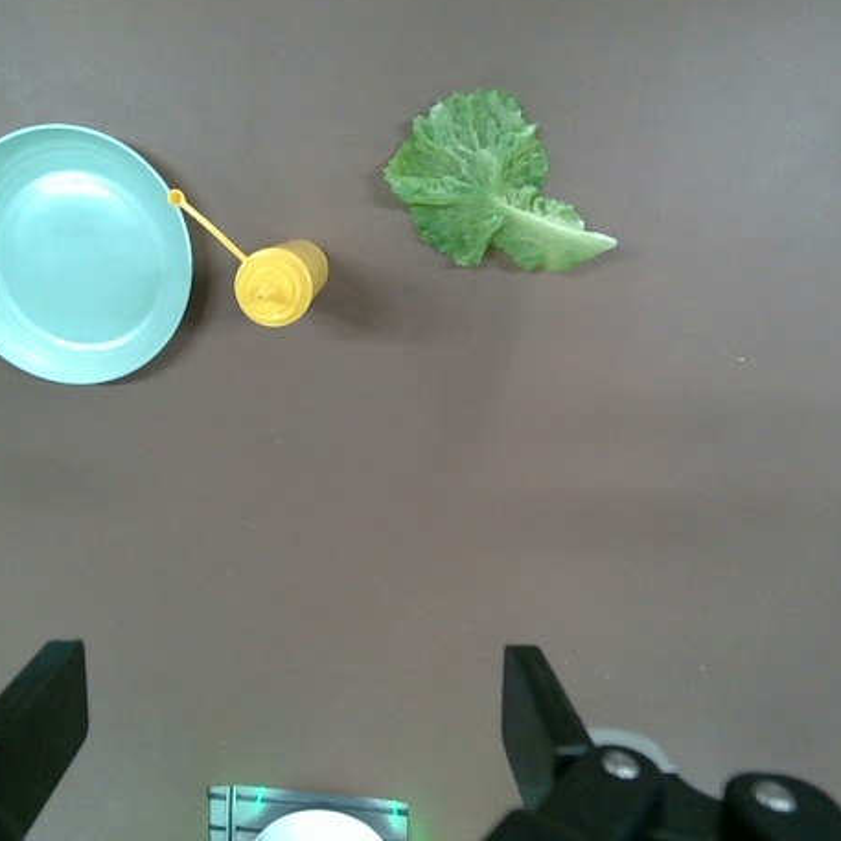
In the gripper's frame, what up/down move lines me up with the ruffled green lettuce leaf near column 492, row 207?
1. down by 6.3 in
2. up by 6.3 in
2
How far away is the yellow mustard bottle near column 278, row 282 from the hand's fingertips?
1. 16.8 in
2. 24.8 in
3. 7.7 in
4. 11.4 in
4
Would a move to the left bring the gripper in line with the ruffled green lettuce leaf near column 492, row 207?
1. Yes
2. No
2
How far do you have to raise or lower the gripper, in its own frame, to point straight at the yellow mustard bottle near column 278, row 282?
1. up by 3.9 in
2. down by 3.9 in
1
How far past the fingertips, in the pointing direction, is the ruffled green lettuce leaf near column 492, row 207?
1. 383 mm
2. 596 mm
1
